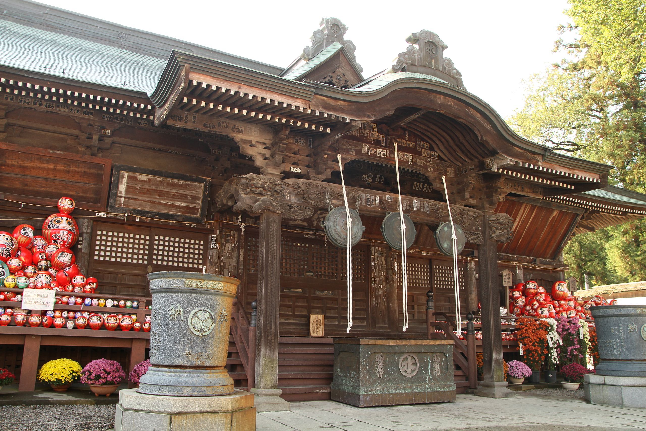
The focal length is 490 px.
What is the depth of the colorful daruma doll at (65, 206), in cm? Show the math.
Edge pixels: (57, 205), (75, 205)
Actual size ≈ 31.4 cm
Size in pixels = 75 − 57 = 18 px
Distance = focal length × actual size ÷ size in pixels = 490 × 31.4 ÷ 18 = 854.8 cm
